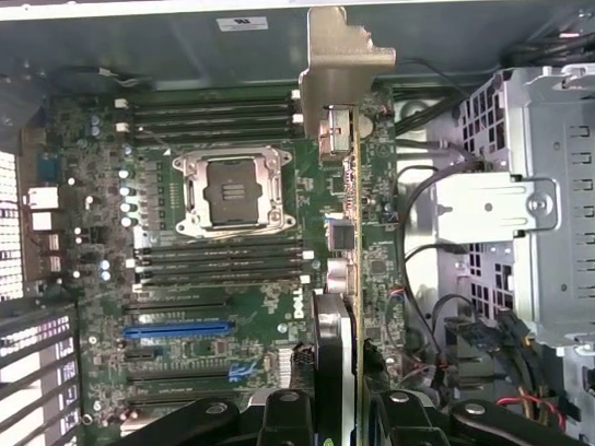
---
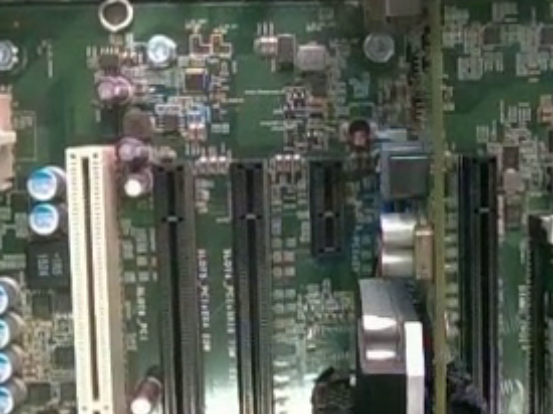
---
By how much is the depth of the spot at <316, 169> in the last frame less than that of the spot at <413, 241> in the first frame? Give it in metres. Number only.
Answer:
0.173
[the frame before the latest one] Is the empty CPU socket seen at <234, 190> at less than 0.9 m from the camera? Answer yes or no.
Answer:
yes
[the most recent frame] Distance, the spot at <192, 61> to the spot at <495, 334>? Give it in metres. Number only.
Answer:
0.111
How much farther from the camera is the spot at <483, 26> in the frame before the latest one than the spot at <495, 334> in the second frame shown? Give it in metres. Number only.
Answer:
0.059
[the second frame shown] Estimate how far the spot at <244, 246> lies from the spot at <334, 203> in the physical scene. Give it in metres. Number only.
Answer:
0.027
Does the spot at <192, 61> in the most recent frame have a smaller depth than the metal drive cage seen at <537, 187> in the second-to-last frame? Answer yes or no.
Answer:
yes
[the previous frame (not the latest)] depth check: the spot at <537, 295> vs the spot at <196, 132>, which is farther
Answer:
spot at <196, 132>
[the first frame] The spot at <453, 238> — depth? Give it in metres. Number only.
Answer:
0.295
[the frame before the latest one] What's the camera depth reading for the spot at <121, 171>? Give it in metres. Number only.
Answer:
0.377
